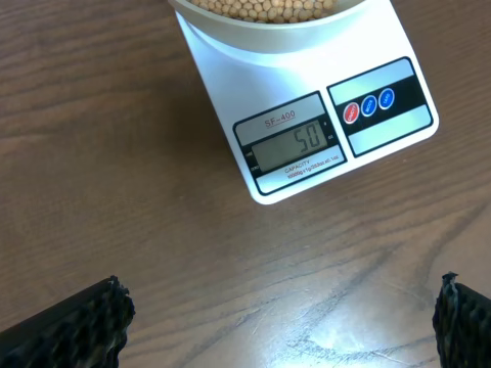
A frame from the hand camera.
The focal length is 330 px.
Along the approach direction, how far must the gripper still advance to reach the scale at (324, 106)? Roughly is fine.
17 centimetres
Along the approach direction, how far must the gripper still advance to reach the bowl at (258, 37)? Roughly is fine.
11 centimetres
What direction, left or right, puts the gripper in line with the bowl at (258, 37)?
Left
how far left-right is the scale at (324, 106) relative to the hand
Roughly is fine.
3 centimetres right
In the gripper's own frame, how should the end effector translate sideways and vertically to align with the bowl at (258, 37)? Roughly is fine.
1 centimetre left / 7 centimetres up
